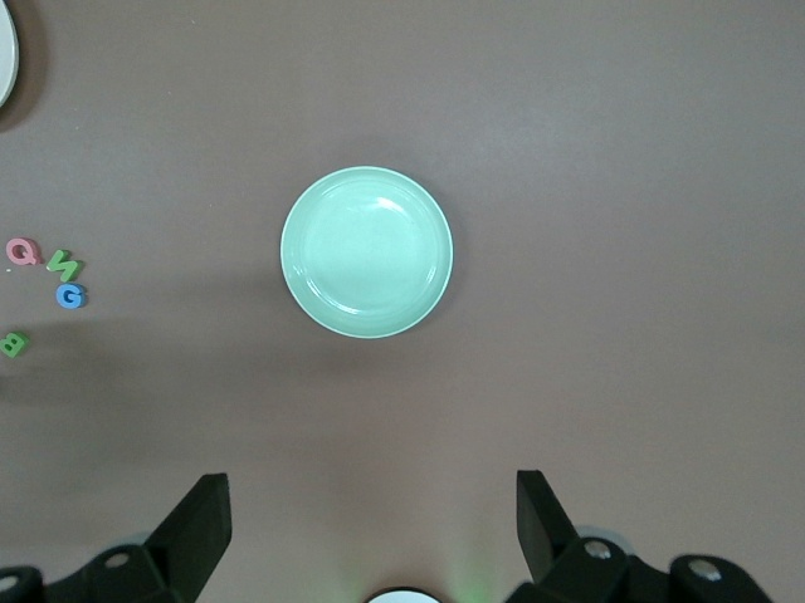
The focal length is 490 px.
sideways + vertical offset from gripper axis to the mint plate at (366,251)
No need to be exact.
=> 3 centimetres to the left, then 7 centimetres up
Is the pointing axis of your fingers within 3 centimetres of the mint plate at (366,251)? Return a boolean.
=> False
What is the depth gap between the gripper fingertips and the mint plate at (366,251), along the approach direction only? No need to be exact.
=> 43 centimetres
